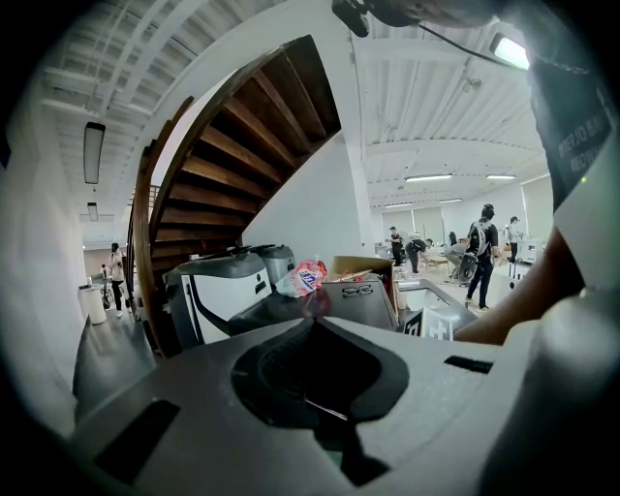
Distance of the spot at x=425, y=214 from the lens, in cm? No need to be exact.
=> About 388 cm.
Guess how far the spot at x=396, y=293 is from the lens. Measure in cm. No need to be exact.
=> About 100 cm.
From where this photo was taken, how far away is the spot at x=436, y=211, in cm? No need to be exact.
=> About 376 cm.
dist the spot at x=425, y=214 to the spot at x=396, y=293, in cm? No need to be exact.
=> About 435 cm.
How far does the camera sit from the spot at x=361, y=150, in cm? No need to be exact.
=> About 188 cm.
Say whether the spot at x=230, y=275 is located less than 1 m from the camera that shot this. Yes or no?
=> Yes.
